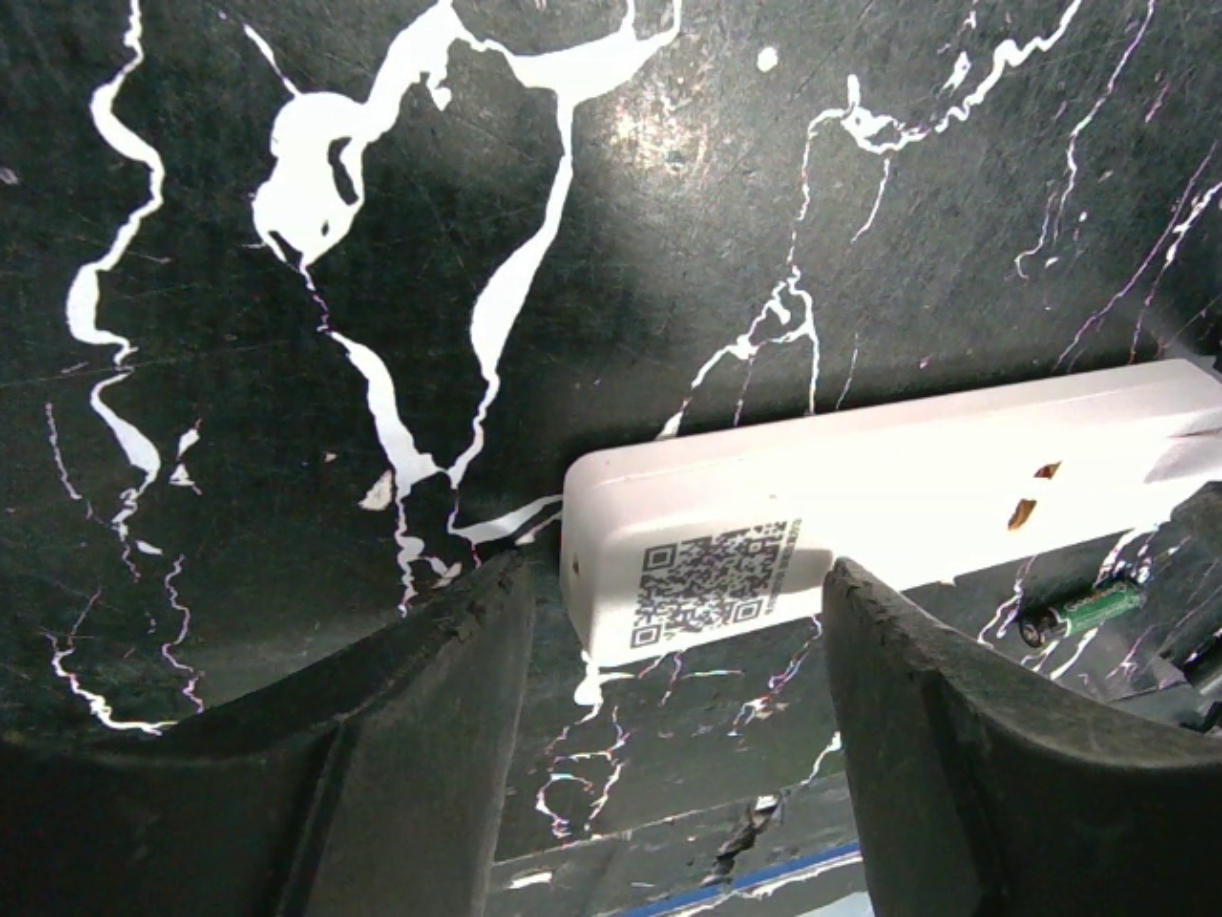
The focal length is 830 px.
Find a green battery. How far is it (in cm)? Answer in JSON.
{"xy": [1085, 612], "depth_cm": 25.4}
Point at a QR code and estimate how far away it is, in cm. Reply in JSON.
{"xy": [709, 577], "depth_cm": 13.7}
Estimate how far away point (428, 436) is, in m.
0.12
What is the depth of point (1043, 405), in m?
0.16
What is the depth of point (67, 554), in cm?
11.2
